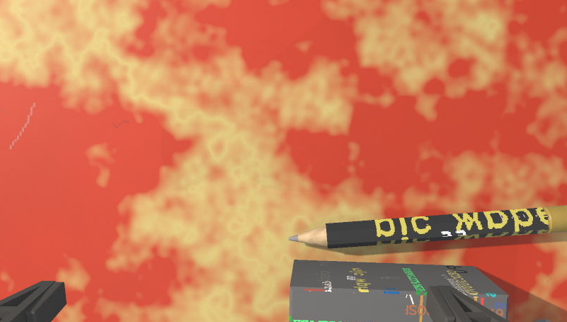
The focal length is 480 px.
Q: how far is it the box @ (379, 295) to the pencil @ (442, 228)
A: 3.6 centimeters
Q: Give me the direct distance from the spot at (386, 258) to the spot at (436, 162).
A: 3.7 centimeters
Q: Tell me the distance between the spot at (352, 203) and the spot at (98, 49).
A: 10.3 centimeters
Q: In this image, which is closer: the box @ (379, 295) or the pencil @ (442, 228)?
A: the box
